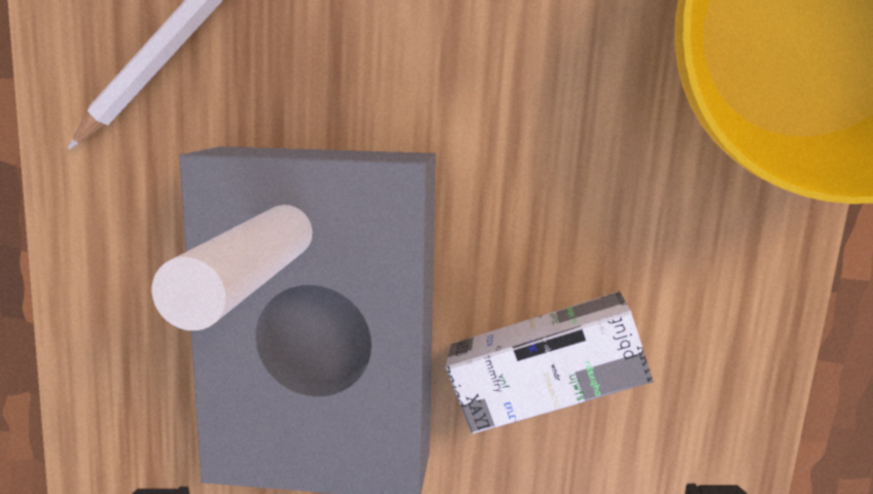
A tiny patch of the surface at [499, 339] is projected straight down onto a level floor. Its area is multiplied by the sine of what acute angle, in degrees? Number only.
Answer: 0
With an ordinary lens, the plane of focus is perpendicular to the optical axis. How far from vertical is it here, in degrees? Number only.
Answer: 76
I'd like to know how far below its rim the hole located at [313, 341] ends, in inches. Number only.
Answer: 0.5
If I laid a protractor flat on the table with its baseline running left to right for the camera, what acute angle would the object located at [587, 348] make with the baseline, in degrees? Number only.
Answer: 20
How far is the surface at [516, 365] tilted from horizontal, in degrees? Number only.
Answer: 0
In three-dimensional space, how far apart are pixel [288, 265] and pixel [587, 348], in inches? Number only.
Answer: 3.5
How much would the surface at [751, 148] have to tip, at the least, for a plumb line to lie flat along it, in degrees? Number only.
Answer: 27
